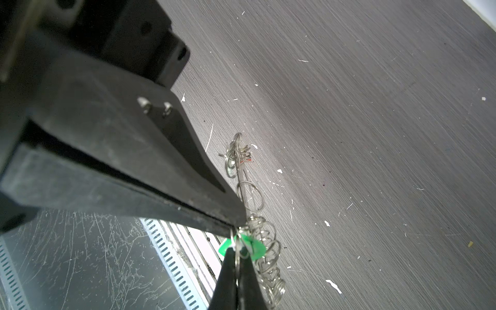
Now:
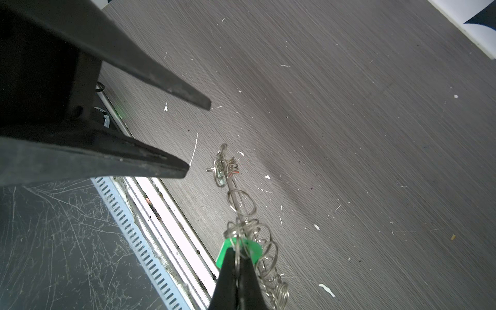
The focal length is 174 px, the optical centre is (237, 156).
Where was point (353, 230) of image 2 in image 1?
[364, 229]
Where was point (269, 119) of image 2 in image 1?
[284, 114]
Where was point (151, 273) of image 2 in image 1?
[163, 255]
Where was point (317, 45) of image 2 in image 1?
[337, 41]
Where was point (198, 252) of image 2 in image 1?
[208, 239]
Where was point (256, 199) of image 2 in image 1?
[268, 191]
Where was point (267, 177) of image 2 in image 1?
[279, 171]
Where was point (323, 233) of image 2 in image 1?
[333, 230]
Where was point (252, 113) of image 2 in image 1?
[268, 107]
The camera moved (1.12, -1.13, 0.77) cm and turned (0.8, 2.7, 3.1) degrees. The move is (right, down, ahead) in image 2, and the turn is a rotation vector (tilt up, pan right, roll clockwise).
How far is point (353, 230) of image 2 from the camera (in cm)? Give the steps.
Same point in image 1: (364, 229)
Lens distortion: small
Without the rotation = (364, 229) rotated by (-0.8, -2.7, -3.1) degrees = (356, 223)
Shift in y = 223 - 230 = -7 px, too small to triangulate
Depth by eye ≈ 35.1 cm
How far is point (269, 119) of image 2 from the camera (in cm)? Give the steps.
Same point in image 1: (284, 114)
Lens distortion: small
Without the rotation = (284, 114) rotated by (-0.8, -2.7, -3.1) degrees = (273, 115)
Shift in x = 273 - 269 = 4 px, too small to triangulate
Depth by eye ≈ 38.9 cm
